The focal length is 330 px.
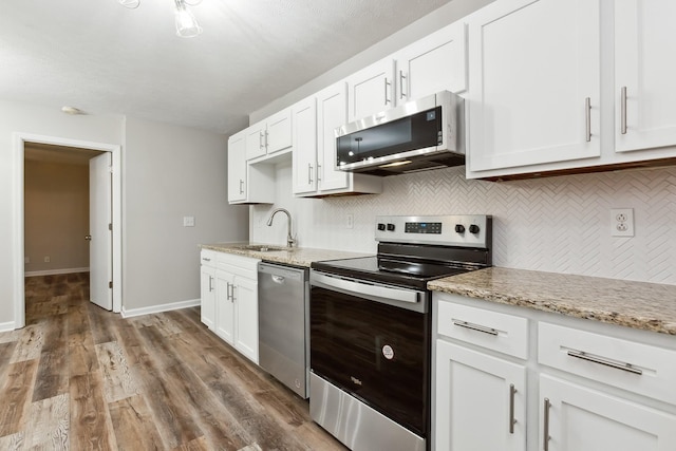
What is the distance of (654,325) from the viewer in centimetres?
85

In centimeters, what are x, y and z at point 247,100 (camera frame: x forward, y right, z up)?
(353, -95, 132)

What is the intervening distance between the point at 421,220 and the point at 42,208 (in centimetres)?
811

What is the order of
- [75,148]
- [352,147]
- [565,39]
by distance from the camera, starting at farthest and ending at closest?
[75,148] > [352,147] > [565,39]

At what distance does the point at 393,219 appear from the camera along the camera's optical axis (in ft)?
7.19

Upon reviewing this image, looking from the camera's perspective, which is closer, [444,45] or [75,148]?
[444,45]

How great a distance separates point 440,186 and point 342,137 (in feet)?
2.19

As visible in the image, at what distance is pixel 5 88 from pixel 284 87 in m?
2.59

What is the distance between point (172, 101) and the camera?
11.5 ft

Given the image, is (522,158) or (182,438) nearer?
(522,158)

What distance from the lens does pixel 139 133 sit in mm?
4062

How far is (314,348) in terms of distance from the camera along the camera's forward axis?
75.3 inches

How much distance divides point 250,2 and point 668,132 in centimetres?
204

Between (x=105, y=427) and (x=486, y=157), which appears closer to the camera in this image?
(x=486, y=157)

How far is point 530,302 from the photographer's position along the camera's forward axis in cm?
106

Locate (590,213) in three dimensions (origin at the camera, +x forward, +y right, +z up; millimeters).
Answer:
(1468, 1112, 51)

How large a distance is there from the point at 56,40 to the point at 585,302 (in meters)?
3.35

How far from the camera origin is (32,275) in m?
6.69

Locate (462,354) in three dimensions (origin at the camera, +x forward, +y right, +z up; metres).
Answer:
(1.24, 0.46, -0.48)

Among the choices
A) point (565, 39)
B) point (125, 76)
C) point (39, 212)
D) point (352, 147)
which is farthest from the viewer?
point (39, 212)

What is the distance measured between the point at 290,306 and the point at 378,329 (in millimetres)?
774

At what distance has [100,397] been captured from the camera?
215 centimetres

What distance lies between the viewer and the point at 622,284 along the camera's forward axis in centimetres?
129
